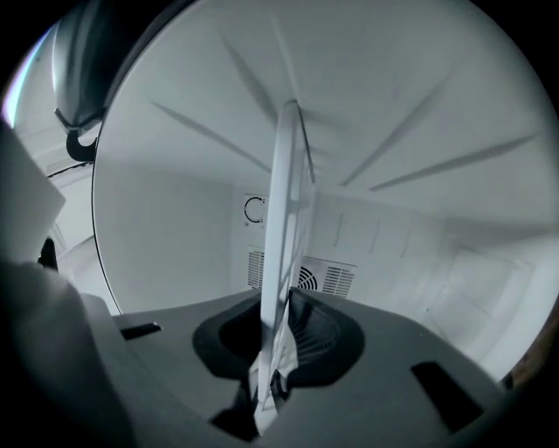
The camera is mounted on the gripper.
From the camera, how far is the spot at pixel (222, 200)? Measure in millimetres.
about 241 mm

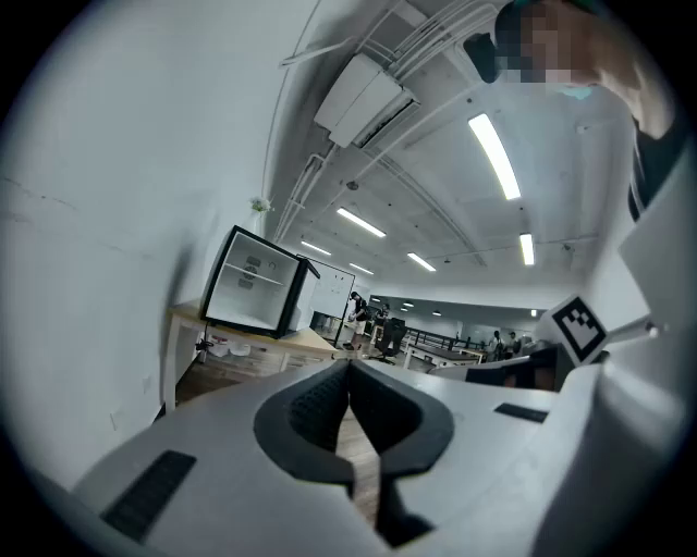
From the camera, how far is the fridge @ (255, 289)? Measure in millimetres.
about 953 mm

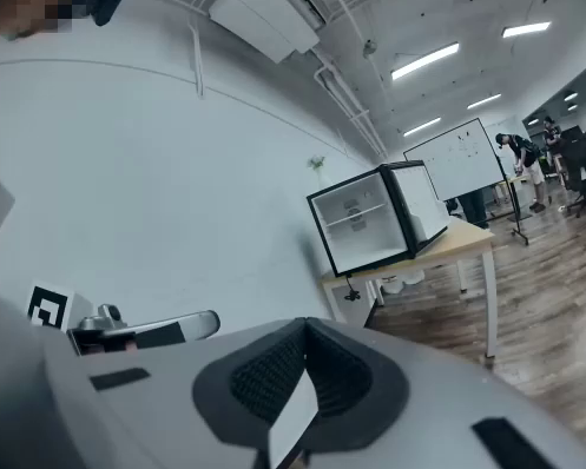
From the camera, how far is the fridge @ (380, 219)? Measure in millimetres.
about 1008 mm

